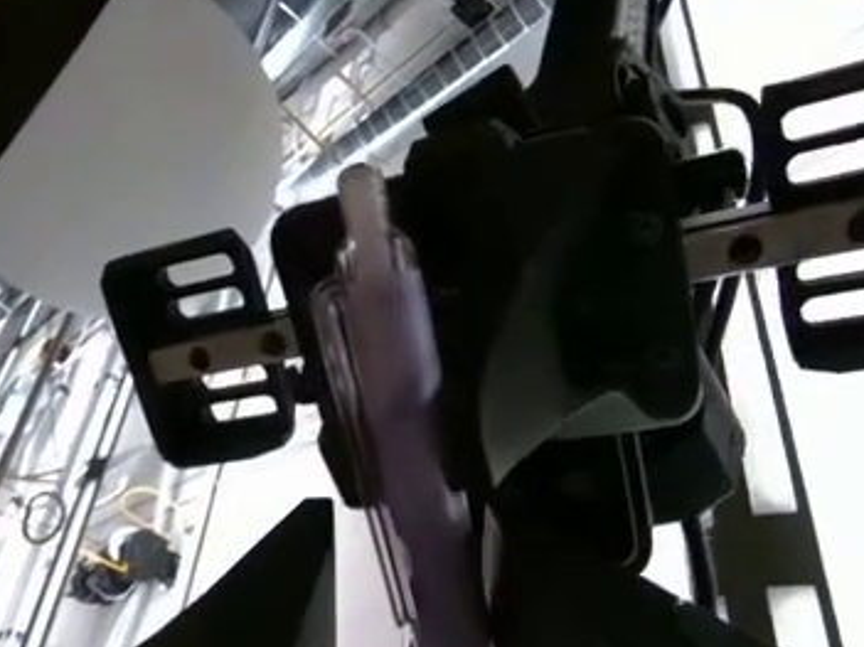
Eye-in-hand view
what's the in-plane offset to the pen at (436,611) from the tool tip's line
Translate 0.4 cm to the right and 0.9 cm down.
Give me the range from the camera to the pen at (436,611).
Approximately 10.6 cm.
